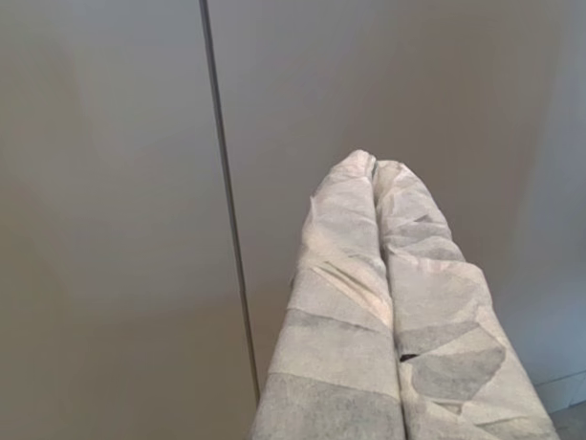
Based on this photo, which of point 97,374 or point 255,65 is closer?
point 255,65

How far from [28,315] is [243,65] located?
0.25 m

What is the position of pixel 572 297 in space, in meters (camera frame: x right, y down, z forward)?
(0.314, 0.086, 0.691)

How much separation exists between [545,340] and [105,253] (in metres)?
0.54

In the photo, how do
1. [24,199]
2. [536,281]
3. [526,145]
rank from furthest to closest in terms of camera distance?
[536,281] > [526,145] > [24,199]

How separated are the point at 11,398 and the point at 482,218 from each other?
0.43m

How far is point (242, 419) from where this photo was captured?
66.6 cm

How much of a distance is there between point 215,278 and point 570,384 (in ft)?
1.95

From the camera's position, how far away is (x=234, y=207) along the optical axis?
1.494ft

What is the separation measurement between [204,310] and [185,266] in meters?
0.06

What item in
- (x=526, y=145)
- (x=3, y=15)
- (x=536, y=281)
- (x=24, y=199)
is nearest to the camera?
(x=3, y=15)

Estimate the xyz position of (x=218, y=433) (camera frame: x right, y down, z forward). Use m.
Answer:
(-0.080, 0.228, 0.673)

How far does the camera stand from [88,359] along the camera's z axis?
0.53 meters

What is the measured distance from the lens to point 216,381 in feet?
1.98

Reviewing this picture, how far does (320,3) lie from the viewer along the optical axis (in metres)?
0.36

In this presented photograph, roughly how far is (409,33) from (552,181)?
0.755ft

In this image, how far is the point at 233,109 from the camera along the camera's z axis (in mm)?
397

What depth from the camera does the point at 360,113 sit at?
42.8 cm

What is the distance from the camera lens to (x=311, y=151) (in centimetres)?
44.0

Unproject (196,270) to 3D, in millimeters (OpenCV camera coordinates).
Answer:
(-75, 39, 489)

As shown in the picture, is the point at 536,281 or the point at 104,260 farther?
the point at 536,281

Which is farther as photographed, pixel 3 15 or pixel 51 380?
pixel 51 380

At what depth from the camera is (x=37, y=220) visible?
413mm
